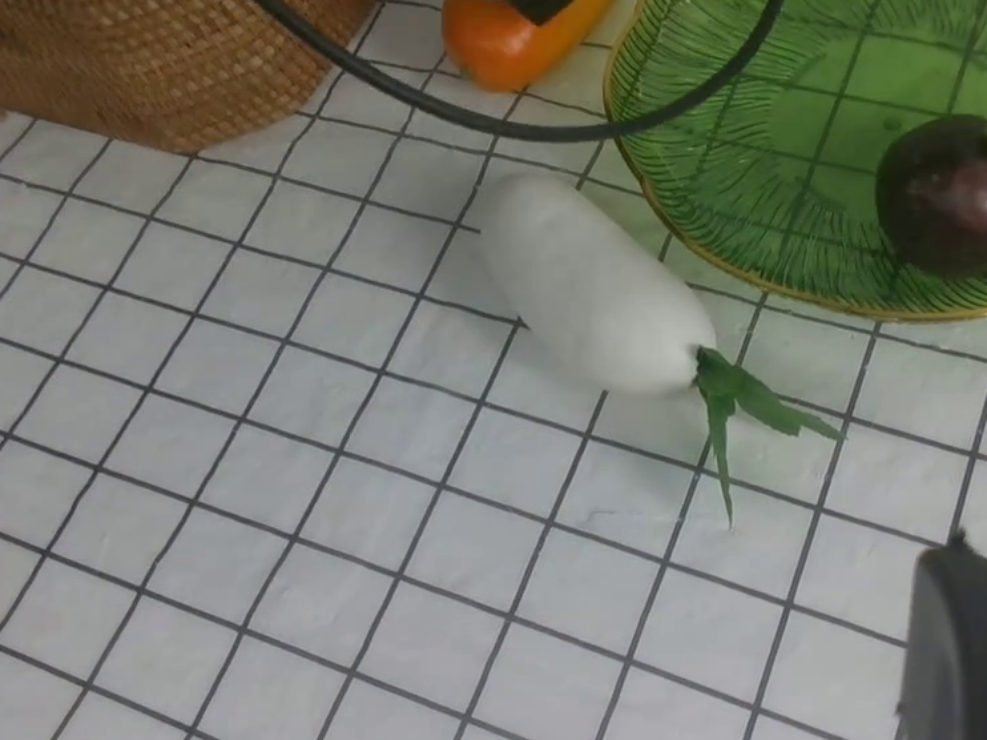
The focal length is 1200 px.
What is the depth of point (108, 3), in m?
0.500
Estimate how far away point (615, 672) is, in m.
0.434
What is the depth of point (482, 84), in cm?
56.3
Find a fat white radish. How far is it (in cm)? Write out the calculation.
Position in the image: (596, 290)
Edges: (597, 384), (687, 284)
Size in the image = √((687 - 597)² + (384 - 284)²) = 135 px
Physical size ≈ 5.2 cm
Depth = focal length × physical size / size in the image = 1200 × 5.2 / 135 = 46.2 cm
